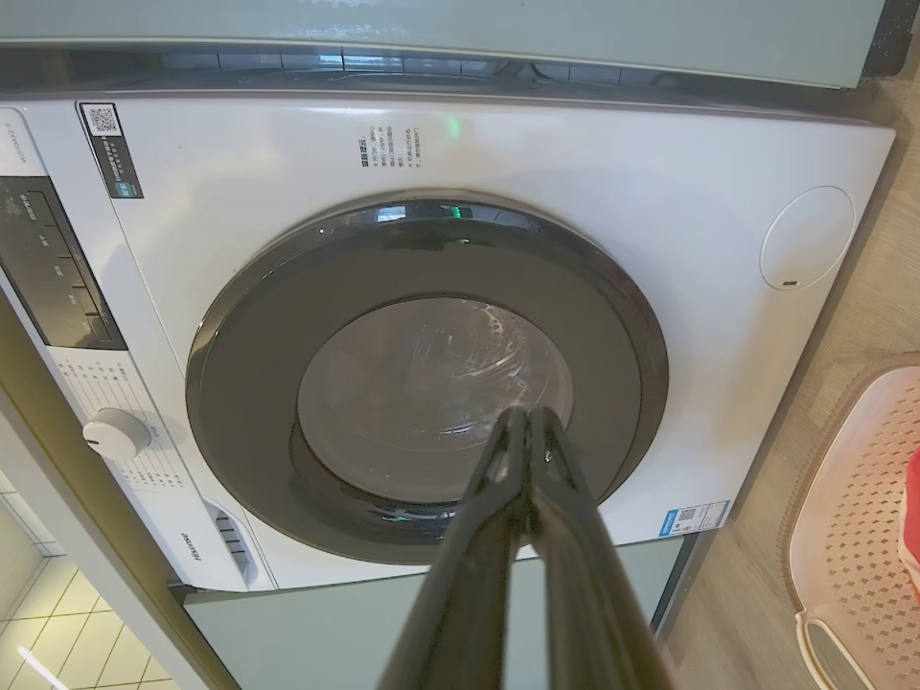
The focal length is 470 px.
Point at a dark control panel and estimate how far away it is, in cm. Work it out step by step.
Position in the image: (47, 268)
Edge pixels: (0, 175), (91, 348)
Size in pixels = sqrt((91 - 0)^2 + (348 - 175)^2) = 195 px
Actual size ≈ 15.9 cm
Distance = focal length * actual size / size in pixels = 470 * 15.9 / 195 = 38.3 cm
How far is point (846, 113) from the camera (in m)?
0.470
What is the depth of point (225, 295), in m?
0.396
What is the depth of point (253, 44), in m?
0.348
